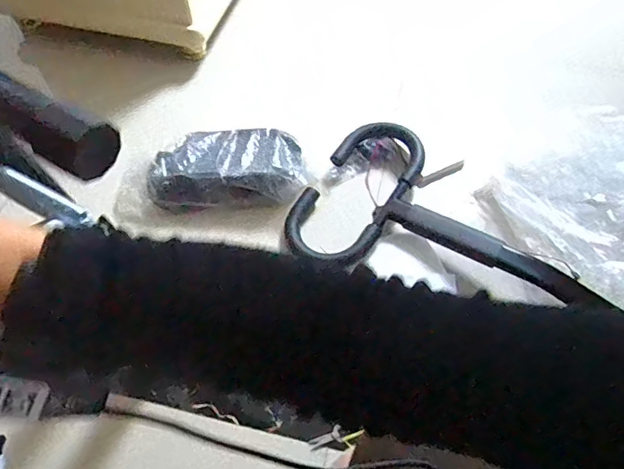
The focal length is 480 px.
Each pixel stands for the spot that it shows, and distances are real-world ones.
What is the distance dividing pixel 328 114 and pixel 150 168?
114.5cm

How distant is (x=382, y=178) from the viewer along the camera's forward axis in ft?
3.518

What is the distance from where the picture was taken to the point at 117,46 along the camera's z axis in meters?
1.372

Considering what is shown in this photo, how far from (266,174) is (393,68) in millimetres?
940

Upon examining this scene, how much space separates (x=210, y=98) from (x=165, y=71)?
45.7cm

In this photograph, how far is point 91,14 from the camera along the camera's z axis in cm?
127.9

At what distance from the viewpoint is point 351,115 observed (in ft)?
6.132

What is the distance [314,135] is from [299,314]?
1711mm

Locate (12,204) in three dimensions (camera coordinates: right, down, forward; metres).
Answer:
(-0.352, -0.035, 0.564)

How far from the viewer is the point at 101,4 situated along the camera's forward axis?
1.244 metres

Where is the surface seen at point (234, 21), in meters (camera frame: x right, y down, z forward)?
(-0.317, -0.864, 1.947)

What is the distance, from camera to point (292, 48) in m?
1.869

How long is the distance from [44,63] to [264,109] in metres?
0.780

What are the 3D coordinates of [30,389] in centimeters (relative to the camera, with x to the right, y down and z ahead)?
(-13.8, 7.6, 23.5)

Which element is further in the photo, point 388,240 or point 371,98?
point 371,98

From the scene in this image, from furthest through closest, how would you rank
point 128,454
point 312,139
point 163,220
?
point 312,139 → point 163,220 → point 128,454

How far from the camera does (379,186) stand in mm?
1067

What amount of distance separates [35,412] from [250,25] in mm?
1856

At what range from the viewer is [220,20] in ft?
4.498

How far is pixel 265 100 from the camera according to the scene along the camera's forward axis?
1.920 meters

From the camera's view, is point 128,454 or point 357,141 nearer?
point 128,454

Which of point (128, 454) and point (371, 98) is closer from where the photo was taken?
point (128, 454)

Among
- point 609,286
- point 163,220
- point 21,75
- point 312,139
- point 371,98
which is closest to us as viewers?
point 609,286
